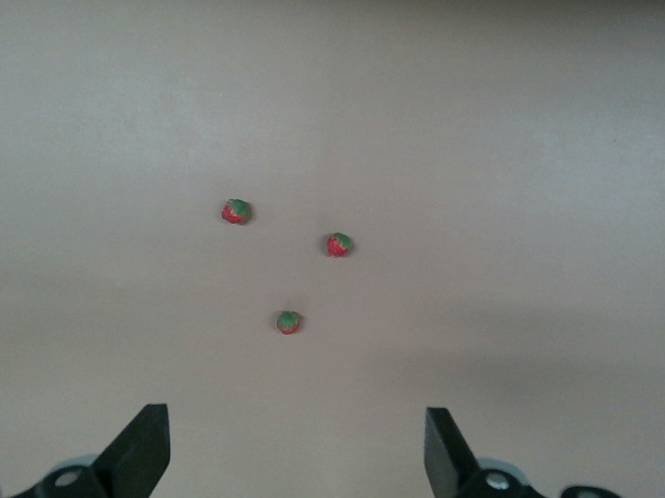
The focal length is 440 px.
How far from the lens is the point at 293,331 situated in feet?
2.01

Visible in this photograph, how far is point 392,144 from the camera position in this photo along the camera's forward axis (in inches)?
23.26

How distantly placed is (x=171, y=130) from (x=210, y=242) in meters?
0.16

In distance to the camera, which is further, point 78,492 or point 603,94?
point 603,94

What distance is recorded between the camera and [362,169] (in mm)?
596

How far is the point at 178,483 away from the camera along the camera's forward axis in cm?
66.8

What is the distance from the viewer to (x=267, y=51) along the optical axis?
0.58 metres

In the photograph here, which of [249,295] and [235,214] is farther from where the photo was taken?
[249,295]

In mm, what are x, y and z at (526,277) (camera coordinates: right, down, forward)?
(272, 40, 610)

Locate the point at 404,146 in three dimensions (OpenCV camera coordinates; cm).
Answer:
(9.7, -13.8, 59.1)

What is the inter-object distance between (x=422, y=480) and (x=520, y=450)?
0.15 m

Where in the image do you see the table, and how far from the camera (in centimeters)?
[297,453], 65.6 centimeters

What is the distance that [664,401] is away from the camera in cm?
63.0

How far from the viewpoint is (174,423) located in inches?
25.75

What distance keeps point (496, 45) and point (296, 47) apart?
0.26 m

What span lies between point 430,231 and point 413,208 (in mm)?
39

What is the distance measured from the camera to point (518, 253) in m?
0.61

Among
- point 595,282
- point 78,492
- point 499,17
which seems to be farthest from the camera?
point 595,282
